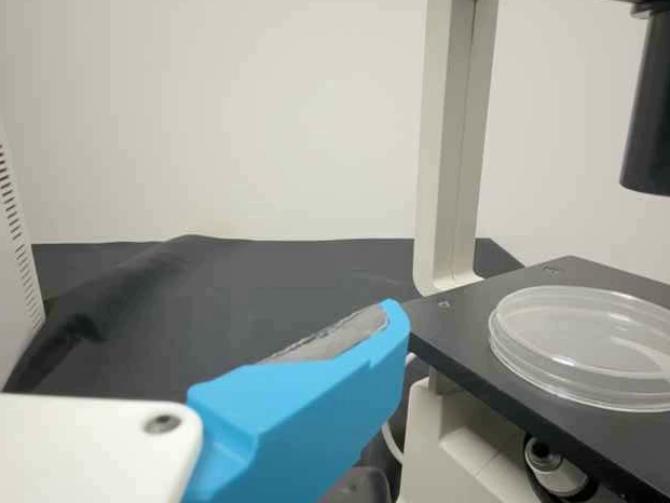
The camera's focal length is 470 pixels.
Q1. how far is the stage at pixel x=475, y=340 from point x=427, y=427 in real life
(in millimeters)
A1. 92 millimetres.

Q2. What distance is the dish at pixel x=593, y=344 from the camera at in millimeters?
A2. 230 millimetres.

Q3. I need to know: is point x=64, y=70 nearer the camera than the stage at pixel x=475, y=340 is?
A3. Nope.

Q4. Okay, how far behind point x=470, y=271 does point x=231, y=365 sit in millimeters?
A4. 188 millimetres.

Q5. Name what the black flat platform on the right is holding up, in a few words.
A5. A clear round dish

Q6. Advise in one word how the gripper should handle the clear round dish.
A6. Gently

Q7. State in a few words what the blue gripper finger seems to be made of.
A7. Blue plastic

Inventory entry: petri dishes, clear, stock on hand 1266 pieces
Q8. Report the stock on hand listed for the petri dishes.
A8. The stock on hand is 1266 pieces.

